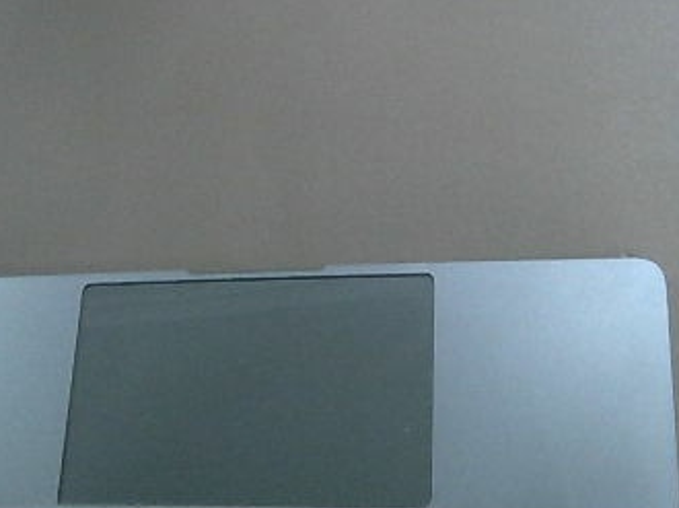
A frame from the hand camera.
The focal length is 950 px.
Query: How far off is pixel 348,54 from whoever took this picture?
Options: 196 mm | 397 mm
Result: 397 mm
Query: depth of pixel 188,254
Options: 992 mm | 618 mm | 1593 mm | 385 mm
Result: 385 mm
Query: Depth to pixel 13,175, please.
Options: 894 mm | 414 mm | 1928 mm | 4161 mm
Result: 414 mm
Query: Find the distance between pixel 130,305 and the camera.
Options: 757 mm | 376 mm | 1523 mm | 3066 mm
Result: 376 mm
Query: Give me the range from the camera to pixel 628,151.
Options: 678 mm | 356 mm
Result: 356 mm
Query: Find the depth of pixel 120,44.
Options: 423 mm | 773 mm
Result: 423 mm
Query: depth of pixel 101,110
Options: 196 mm | 415 mm | 92 mm
Result: 415 mm
